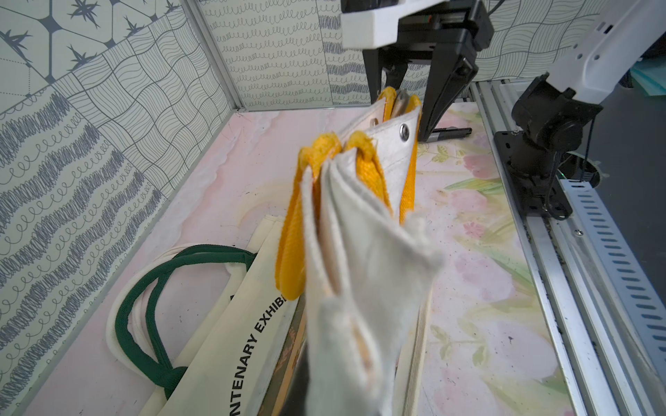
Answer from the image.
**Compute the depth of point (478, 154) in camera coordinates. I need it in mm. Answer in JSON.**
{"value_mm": 484}

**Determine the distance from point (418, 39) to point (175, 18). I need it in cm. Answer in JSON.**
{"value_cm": 67.0}

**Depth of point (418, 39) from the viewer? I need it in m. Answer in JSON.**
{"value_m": 0.201}

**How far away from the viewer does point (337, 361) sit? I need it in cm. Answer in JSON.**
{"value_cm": 6.2}

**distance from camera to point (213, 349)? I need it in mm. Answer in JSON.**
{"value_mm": 317}

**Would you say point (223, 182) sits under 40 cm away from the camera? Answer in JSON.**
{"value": false}

